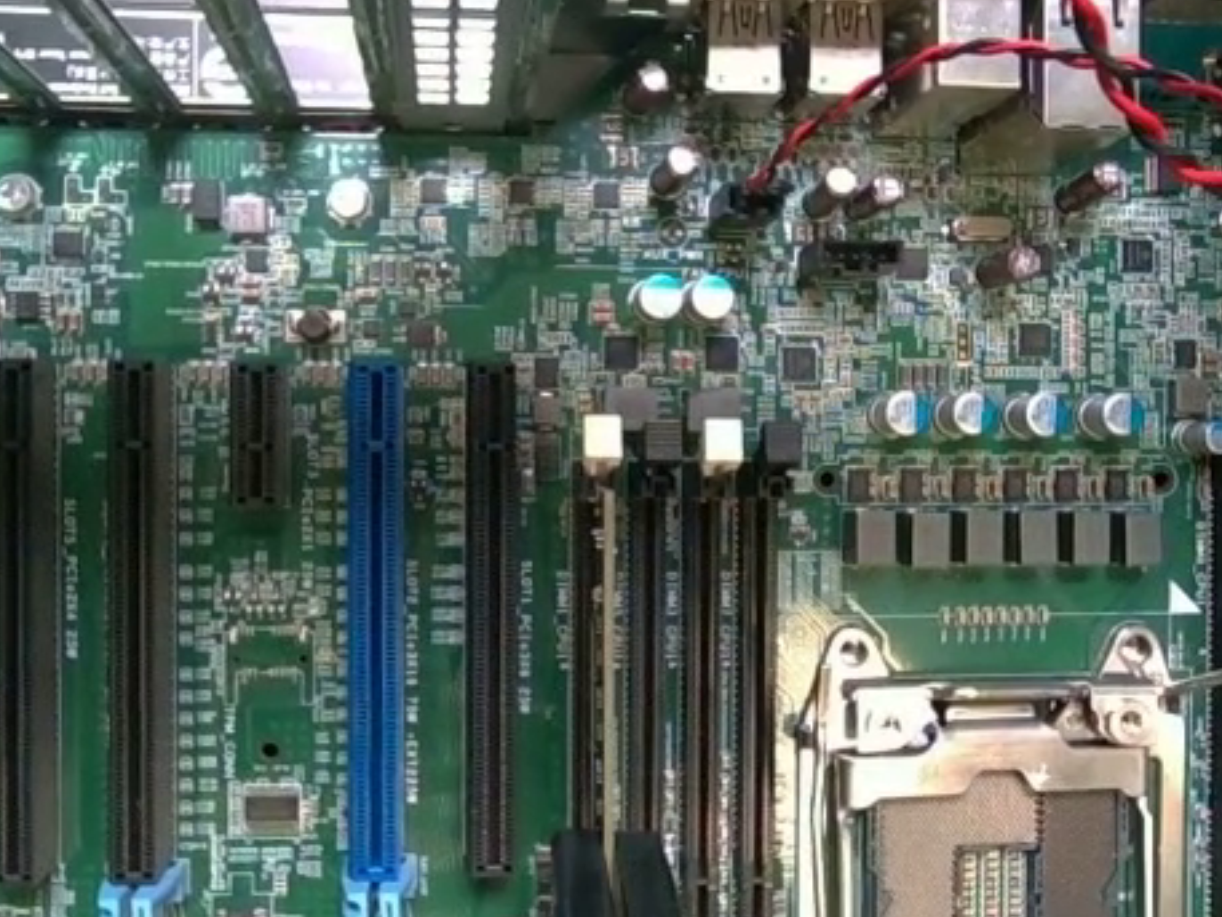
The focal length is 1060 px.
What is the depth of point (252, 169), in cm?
19.0
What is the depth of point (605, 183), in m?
0.195
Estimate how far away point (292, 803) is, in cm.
19.0
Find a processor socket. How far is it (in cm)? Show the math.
Position in the image: (993, 827)
Edges: (800, 836), (1185, 836)
Apparent size = 1185 - 800 = 385 px
True size: about 7.6 cm
Distance from the camera = focal length * true size / apparent size = 1060 * 7.6 / 385 = 20.9 cm
